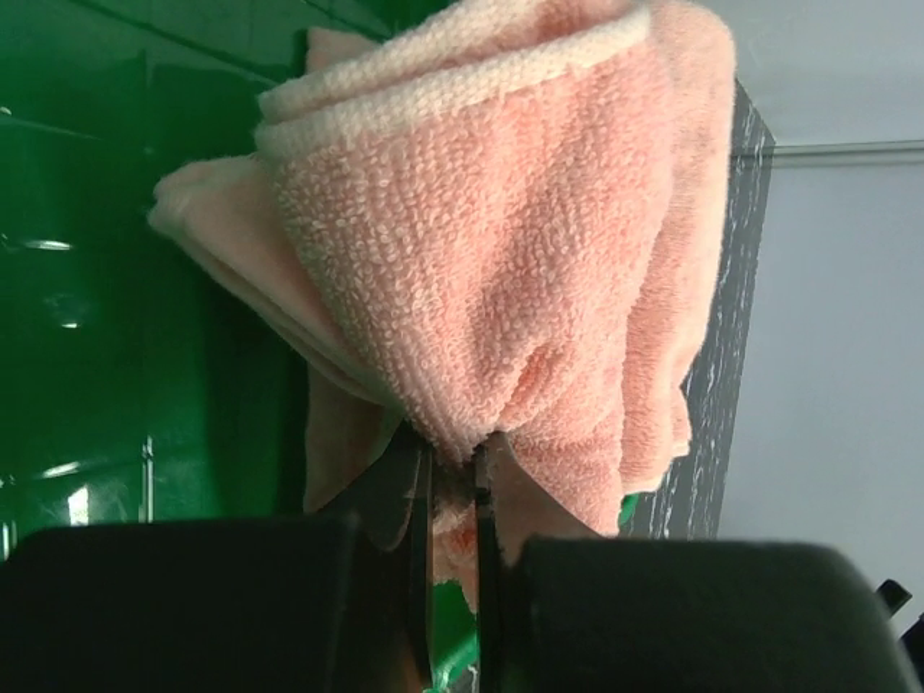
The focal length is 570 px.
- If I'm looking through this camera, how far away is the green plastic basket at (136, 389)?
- 142 mm.
